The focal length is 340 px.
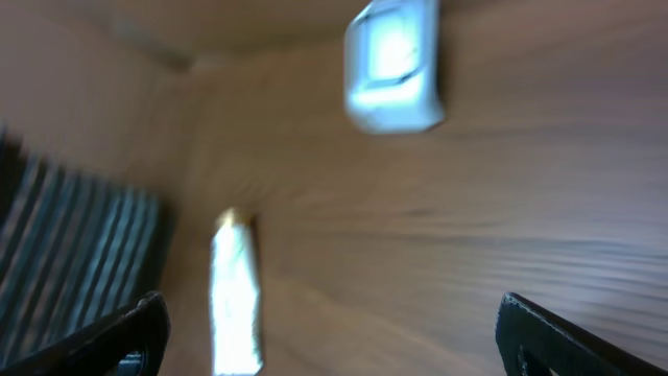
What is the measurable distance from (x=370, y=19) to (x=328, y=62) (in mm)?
157

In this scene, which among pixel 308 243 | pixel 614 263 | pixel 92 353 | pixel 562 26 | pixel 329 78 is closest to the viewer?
pixel 92 353

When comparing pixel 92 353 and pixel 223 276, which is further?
pixel 223 276

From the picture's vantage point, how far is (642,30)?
0.290 m

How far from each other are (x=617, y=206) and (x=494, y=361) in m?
0.160

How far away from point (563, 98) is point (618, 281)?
0.163m

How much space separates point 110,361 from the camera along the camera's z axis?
0.233 ft

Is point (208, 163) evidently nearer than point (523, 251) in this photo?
No

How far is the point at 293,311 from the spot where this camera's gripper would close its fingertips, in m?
0.352

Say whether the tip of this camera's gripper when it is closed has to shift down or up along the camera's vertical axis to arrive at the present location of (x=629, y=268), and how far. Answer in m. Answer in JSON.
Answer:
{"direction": "down", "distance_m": 0.027}

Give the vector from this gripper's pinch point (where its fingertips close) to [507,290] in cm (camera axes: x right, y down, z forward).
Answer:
(15.4, 5.6, 19.7)

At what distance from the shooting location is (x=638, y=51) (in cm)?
28.7

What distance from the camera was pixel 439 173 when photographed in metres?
0.360

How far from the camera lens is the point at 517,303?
0.084 m

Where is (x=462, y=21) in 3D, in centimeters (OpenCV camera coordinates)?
(15.7, -19.5, 39.8)

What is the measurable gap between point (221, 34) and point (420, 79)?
500 mm

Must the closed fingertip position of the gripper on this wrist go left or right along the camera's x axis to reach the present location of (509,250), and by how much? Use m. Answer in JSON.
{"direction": "right", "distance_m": 0.160}

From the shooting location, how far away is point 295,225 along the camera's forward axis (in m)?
0.462

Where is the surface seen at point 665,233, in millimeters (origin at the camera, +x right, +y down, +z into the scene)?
(243, 34, 244)

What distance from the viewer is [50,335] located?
0.497m

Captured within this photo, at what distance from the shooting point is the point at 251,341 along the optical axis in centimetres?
43.1

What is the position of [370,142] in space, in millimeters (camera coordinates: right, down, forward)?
(49, -55, 427)

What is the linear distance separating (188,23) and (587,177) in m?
0.712

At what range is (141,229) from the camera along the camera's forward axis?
583 millimetres

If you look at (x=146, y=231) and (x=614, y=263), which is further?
(x=146, y=231)

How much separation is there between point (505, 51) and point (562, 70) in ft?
0.199

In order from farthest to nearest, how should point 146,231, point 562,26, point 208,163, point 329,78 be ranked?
point 208,163 > point 146,231 > point 329,78 > point 562,26
